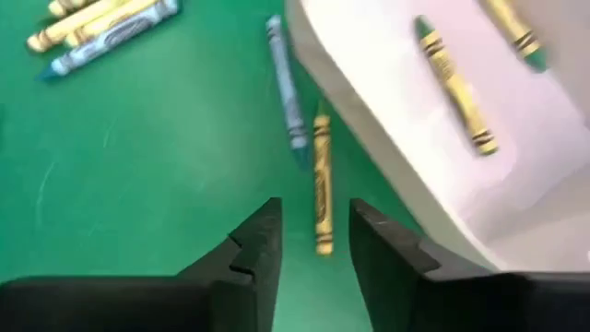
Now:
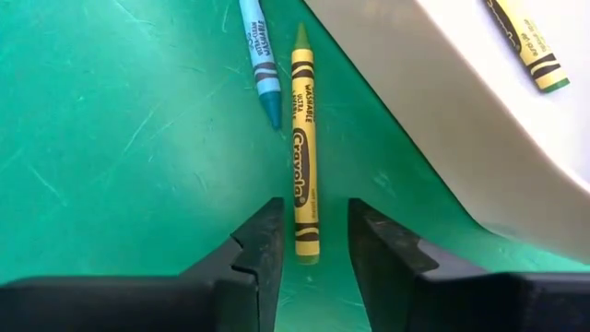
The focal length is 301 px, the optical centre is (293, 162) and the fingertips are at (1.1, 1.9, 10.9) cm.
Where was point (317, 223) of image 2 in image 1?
[331, 233]
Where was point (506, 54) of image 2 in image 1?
[457, 130]
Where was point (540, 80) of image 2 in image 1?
[480, 148]
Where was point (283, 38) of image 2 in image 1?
[308, 109]
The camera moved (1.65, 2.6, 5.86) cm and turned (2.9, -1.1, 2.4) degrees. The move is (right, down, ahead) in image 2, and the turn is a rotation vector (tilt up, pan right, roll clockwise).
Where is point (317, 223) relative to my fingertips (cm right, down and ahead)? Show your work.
Same point in image 1: (331, 233)
Lens distortion: small
With the camera's turn undone = (331, 233) rotated by (-2.9, 1.1, -2.4) degrees = (341, 248)
Disparity in y = 248 - 223 = 25 px
Pixels from centre = 248 - 162 = 86 px
Depth = (focal length * move down - pixels from centre * move ahead) / disparity = (301 * 2.6 - 86 * 5.86) / 25 = (782.6 - 503.96) / 25 = 278.64 / 25 = 11.1 cm
Right of the camera = (x - centre x) * depth / focal length = (317 - 293) * 11.1 / 301 = 0.9 cm
Down from the camera = (y - centre y) * depth / focal length = (223 - 162) * 11.1 / 301 = 2.2 cm
From the fingertips = (right, down, depth) - fingertips = (0.9, 2.2, 11.1) - (1.1, 1.9, 10.9) = (-0.2, 0.3, 0.2) cm
If I closed now, would that point be between the fingertips? yes
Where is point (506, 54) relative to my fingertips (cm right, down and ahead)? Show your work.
Same point in image 1: (457, 130)
Lens distortion: small
With the camera's turn undone = (457, 130) rotated by (-2.9, 1.1, -2.4) degrees = (463, 138)
Disparity in y = 138 - 54 = 84 px
Pixels from centre = 138 - 162 = -24 px
Depth = (focal length * move down - pixels from centre * move ahead) / disparity = (301 * 2.6 - (-24) * 5.86) / 84 = (782.6 - (-140.64)) / 84 = 923.24 / 84 = 11.0 cm
Right of the camera = (x - centre x) * depth / focal length = (506 - 293) * 11.0 / 301 = 7.8 cm
Down from the camera = (y - centre y) * depth / focal length = (54 - 162) * 11.0 / 301 = -3.9 cm
From the fingertips = (right, down, depth) - fingertips = (7.8, -3.9, 11.0) - (1.1, 1.9, 10.9) = (6.7, -5.8, 0.1) cm
If I closed now, would that point be between the fingertips? no
